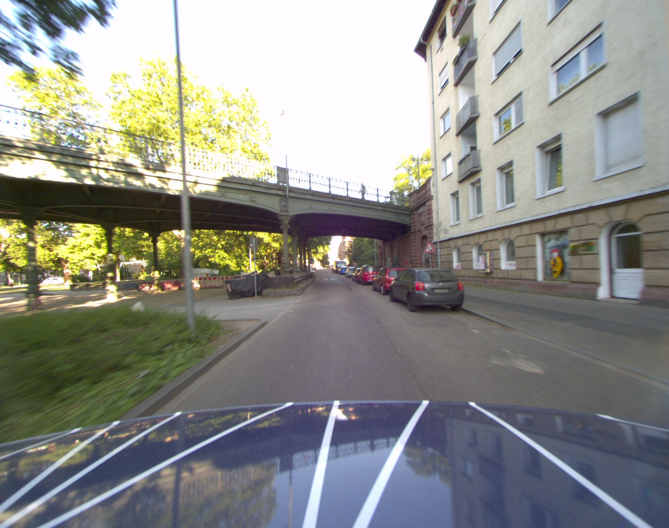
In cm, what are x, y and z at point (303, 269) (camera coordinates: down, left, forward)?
(51, 283, 2434)

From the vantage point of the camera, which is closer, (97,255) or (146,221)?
(146,221)

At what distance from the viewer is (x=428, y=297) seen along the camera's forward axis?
805 cm

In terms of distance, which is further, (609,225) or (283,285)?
(283,285)

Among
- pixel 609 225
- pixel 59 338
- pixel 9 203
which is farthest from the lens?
pixel 9 203

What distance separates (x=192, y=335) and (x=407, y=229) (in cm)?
2579

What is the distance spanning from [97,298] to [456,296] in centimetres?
2282

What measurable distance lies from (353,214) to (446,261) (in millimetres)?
7321

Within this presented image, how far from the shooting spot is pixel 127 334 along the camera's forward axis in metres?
5.12

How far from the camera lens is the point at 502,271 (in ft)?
40.3

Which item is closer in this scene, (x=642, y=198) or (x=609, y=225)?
(x=642, y=198)

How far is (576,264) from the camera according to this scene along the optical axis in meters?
8.72

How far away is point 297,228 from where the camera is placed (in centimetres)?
2027

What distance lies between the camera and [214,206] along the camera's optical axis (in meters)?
16.8

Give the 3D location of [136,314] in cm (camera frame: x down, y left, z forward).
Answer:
(109, 424, 568)

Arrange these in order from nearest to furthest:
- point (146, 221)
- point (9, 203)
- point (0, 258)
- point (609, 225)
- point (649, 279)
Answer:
point (649, 279)
point (609, 225)
point (9, 203)
point (146, 221)
point (0, 258)

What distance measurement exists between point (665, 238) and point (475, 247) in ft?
26.0

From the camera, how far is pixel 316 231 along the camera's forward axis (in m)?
25.5

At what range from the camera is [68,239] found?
146 feet

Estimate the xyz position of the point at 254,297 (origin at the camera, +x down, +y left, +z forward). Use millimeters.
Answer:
(1952, 4631, 15280)

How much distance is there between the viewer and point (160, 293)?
67.1 feet

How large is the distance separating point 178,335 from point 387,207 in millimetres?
18898

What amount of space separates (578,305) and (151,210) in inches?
776
